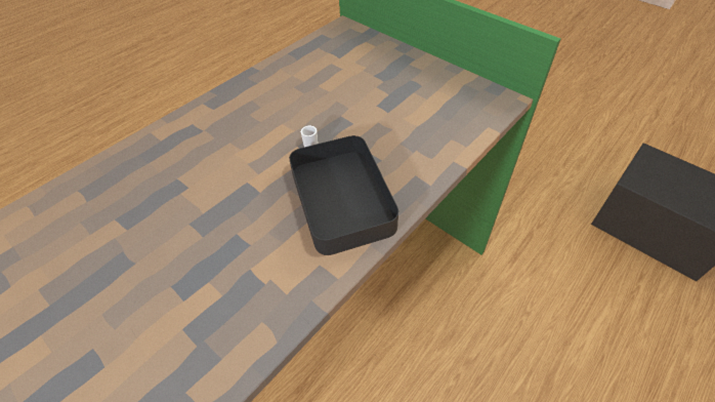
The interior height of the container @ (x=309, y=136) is 4 cm.
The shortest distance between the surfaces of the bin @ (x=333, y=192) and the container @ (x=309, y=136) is 4 cm.
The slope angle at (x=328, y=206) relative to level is 0°.
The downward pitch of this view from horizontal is 52°.
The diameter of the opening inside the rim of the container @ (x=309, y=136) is 3 cm.
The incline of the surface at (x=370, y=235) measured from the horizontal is 90°.
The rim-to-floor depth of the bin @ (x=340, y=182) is 5 cm.
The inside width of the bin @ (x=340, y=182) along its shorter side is 18 cm.
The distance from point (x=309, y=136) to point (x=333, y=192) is 15 cm.
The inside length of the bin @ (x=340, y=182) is 26 cm.
